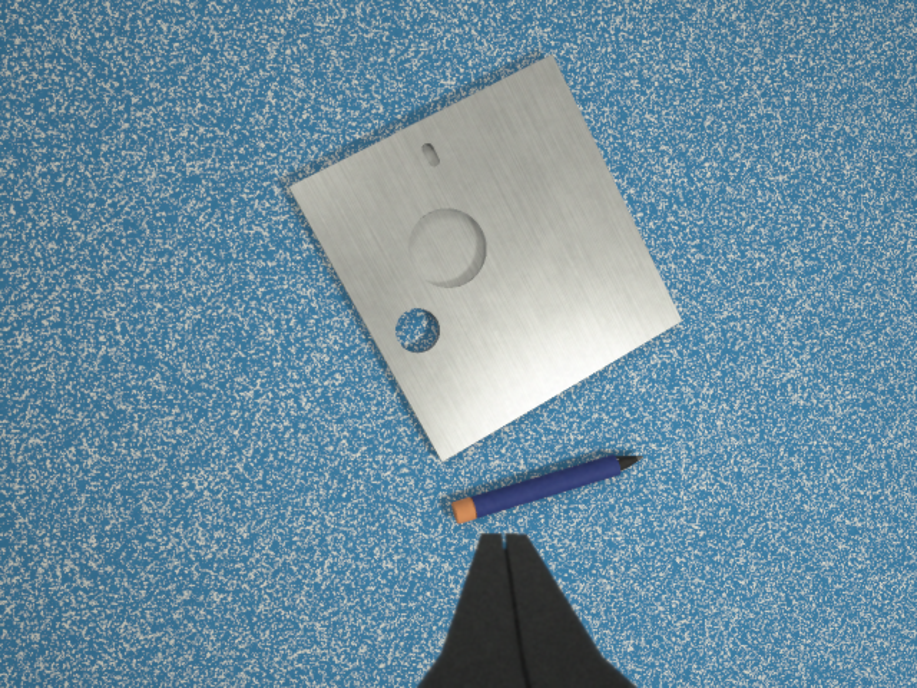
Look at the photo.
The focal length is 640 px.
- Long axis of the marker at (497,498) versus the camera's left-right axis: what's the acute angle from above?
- 14 deg.
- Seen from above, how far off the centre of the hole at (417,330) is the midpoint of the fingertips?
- 4cm.
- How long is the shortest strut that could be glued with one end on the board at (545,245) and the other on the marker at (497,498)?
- 3cm.
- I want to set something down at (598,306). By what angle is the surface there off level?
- 0 deg.
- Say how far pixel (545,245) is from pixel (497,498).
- 17cm.
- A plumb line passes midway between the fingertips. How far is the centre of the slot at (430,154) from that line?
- 15cm.
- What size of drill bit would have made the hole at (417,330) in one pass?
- 3cm.
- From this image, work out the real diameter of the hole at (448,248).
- 5cm.
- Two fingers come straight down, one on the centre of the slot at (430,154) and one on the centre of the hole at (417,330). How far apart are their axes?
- 12cm.
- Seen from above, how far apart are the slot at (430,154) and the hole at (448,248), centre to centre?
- 6cm.
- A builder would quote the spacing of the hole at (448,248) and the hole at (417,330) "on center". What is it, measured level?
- 6cm.
